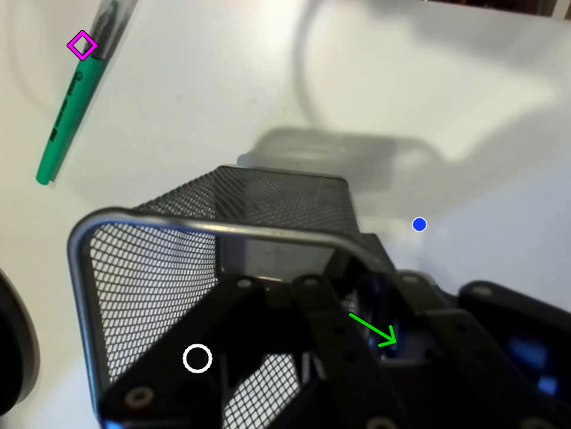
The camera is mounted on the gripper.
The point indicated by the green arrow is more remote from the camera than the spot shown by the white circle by 0.03 metres.
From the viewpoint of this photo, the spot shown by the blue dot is 0.24 metres away.
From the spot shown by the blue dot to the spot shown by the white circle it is 0.17 metres.
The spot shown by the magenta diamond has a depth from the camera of 0.23 metres.
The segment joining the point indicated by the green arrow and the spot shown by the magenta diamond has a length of 0.22 metres.
